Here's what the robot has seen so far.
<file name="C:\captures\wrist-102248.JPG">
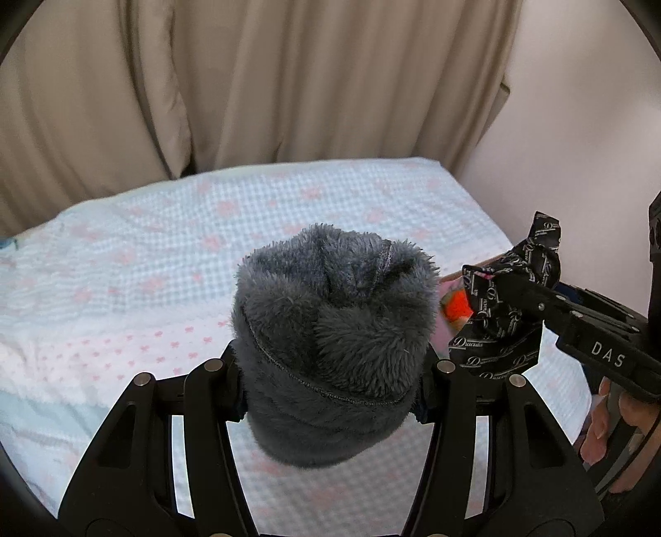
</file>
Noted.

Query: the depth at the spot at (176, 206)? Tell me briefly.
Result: About 54.1 cm from the camera.
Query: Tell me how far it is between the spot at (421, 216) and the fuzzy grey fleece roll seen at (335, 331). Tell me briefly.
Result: About 64.6 cm.
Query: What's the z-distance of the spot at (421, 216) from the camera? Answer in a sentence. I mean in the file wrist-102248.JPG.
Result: I'd estimate 65.5 cm.
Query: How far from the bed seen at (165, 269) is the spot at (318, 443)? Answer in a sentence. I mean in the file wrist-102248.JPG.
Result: The distance is about 49.5 cm.
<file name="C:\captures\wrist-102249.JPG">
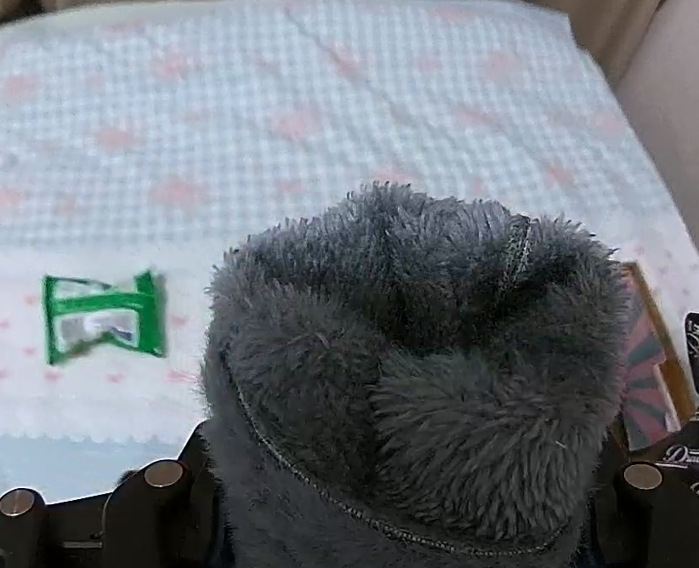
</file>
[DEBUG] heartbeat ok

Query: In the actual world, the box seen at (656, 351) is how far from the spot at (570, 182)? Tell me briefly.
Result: 25.4 cm or so.
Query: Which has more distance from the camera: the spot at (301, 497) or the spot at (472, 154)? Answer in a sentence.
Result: The spot at (472, 154), it's more distant.
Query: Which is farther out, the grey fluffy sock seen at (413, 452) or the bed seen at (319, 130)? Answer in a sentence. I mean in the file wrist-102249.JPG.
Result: That's the bed.
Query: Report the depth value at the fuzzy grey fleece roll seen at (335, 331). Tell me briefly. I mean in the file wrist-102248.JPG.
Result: 7.0 cm, roughly.
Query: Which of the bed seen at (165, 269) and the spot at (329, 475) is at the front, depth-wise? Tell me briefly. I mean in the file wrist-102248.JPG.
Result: The spot at (329, 475), I think.
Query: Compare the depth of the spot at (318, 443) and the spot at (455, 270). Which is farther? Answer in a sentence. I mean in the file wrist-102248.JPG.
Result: The spot at (455, 270), it's more distant.
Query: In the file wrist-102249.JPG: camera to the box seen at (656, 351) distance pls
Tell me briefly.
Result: 33.9 cm, roughly.
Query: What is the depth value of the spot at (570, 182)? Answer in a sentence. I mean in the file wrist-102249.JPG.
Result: It's 53.2 cm away.
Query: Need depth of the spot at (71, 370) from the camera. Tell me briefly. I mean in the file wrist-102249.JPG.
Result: About 39.8 cm.
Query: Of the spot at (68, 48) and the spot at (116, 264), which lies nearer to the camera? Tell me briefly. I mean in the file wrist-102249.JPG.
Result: The spot at (116, 264), by the look of it.
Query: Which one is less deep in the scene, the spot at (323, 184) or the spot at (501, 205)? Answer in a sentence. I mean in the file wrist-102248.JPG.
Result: The spot at (323, 184) is the nearer one.
